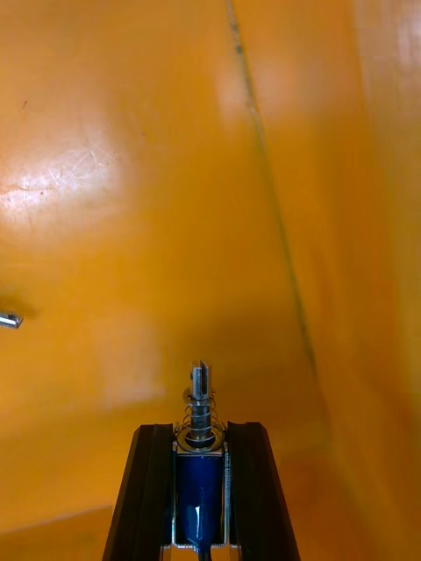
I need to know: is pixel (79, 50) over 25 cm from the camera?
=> Nope
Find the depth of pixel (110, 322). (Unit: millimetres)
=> 138 mm
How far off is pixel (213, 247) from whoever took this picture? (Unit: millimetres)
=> 131 mm
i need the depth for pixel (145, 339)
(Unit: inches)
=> 5.5 in
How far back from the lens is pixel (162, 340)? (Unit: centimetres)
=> 14.1 cm
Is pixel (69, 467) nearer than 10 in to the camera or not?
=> Yep
